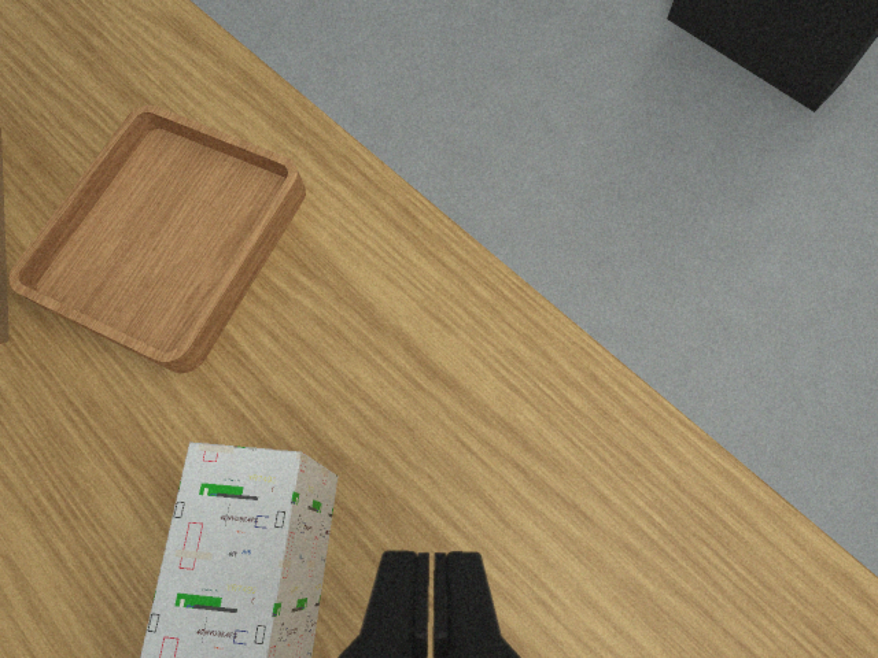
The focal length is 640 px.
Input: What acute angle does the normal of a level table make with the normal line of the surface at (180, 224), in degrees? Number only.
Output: 0
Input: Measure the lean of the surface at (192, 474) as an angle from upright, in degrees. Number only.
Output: 90
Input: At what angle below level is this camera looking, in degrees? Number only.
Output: 69
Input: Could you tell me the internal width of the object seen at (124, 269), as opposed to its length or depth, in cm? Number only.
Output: 14.4
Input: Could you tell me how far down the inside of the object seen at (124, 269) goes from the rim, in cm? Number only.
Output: 2.1
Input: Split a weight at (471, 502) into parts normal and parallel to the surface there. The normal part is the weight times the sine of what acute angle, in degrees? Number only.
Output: 90
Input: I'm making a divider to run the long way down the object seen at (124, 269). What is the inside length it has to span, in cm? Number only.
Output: 16.8
